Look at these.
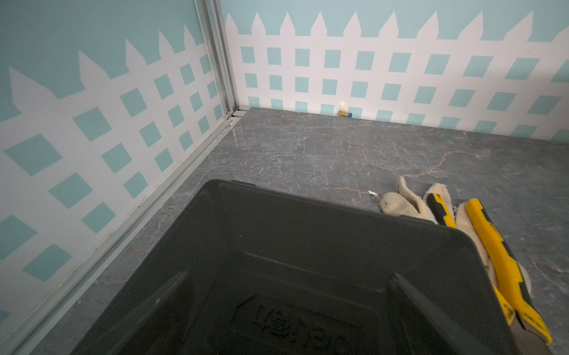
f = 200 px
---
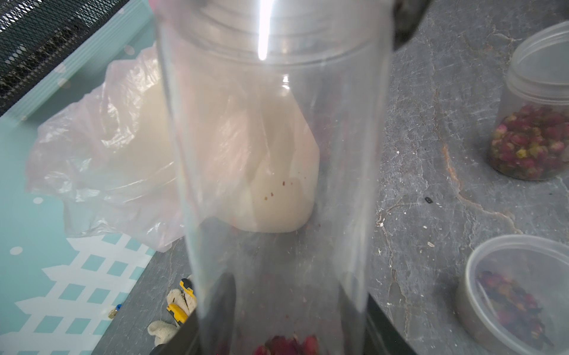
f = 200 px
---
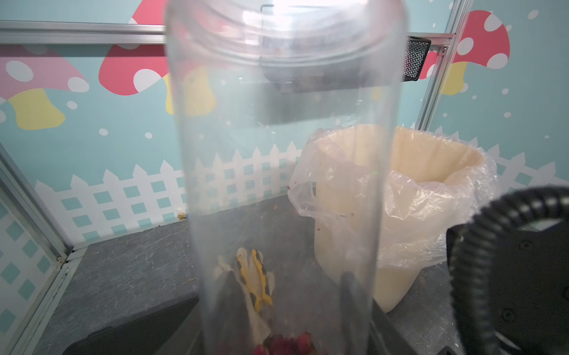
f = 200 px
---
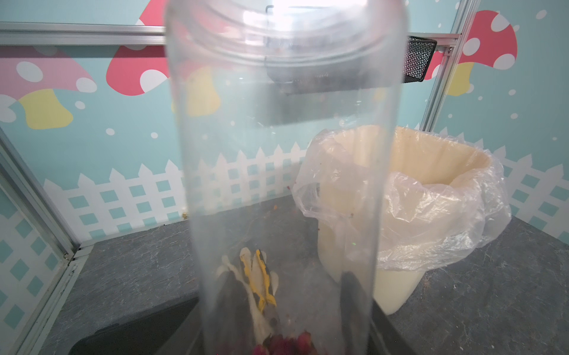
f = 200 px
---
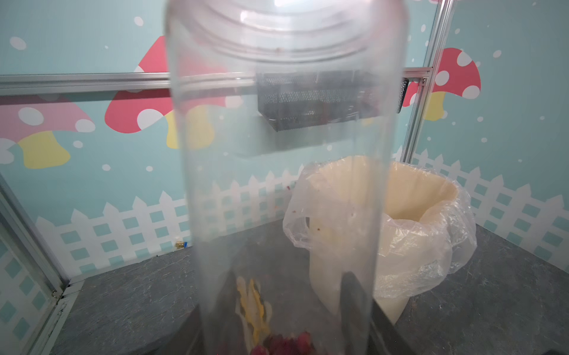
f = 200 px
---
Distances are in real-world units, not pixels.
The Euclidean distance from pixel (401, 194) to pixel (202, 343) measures 0.451 m.
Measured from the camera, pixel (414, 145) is 0.858 m away.
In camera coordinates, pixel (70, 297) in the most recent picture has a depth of 0.458 m.
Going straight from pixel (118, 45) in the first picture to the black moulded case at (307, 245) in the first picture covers 0.330 m.
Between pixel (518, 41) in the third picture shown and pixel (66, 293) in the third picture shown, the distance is 1.212 m.
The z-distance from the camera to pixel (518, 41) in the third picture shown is 0.546 m.
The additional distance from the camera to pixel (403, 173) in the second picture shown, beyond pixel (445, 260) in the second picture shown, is 0.070 m.
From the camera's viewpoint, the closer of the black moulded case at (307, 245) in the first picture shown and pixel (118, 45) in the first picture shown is the black moulded case at (307, 245) in the first picture shown.
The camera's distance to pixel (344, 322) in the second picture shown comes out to 0.080 m.
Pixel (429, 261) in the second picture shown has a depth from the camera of 0.217 m.
